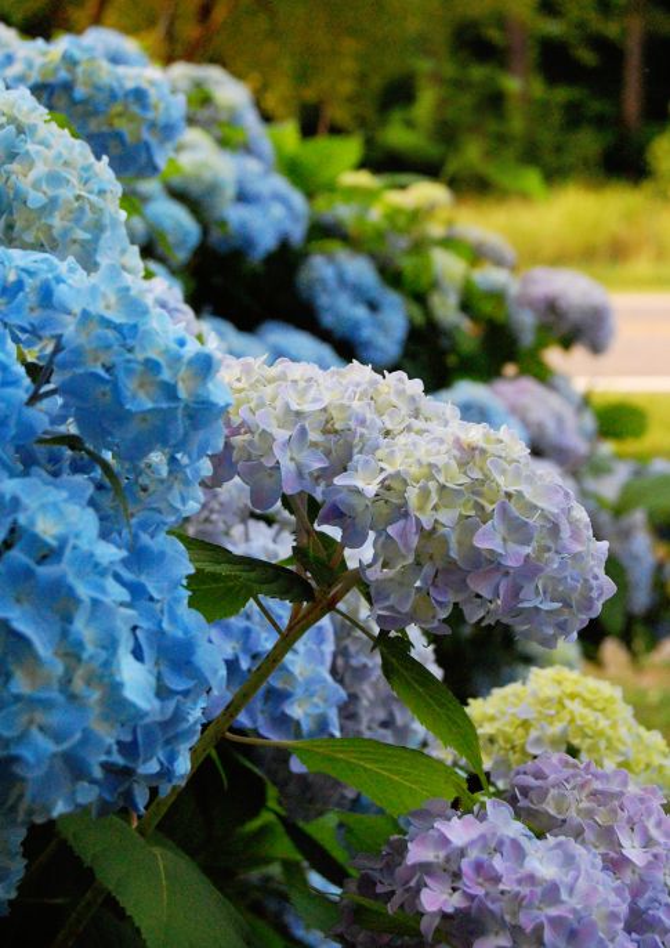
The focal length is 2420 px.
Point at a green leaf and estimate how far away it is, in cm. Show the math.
Location: (381, 771)
Edge pixels: (283, 745), (470, 795)
Span in pixels = sqrt((470 - 283)^2 + (795 - 745)^2) = 194 px
True span ≈ 8.0 cm
Depth = focal length * true span / span in pixels = 2420 * 8.0 / 194 = 99.8 cm
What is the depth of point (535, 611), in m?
0.936
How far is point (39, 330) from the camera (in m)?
0.846
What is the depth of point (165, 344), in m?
0.836
